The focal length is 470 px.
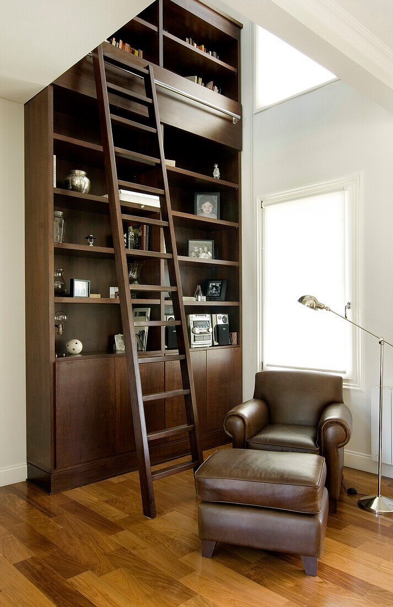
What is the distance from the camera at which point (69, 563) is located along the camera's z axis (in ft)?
7.36

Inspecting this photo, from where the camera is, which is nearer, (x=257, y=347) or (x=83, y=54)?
(x=83, y=54)

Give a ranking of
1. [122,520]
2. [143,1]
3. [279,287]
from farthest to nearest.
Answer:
[279,287] > [122,520] > [143,1]

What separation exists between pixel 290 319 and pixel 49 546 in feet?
8.34

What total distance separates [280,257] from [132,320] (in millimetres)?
1714

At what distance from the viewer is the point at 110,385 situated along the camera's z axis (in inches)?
133

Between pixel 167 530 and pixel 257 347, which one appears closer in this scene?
pixel 167 530

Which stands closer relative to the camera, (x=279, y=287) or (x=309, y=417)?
(x=309, y=417)

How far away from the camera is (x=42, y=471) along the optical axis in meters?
3.17

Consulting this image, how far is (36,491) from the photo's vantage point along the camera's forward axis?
3.13 m

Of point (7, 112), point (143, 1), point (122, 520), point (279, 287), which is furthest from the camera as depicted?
point (279, 287)

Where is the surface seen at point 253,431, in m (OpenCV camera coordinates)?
(0.38, 0.86, 3.11)

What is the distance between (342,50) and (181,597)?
2.76 metres

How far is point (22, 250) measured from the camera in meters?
3.38

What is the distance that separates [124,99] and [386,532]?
331 centimetres

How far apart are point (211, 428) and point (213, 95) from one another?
9.64 feet

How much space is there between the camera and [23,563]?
224 cm

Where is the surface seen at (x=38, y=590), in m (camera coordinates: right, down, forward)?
(-0.69, 1.25, 2.04)

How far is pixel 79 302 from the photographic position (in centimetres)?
325

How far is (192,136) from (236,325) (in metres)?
1.76

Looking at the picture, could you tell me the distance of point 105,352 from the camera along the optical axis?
3645 millimetres

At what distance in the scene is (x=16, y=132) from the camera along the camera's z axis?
3.36 metres

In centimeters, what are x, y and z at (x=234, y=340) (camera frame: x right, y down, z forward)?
(36, 35, 440)
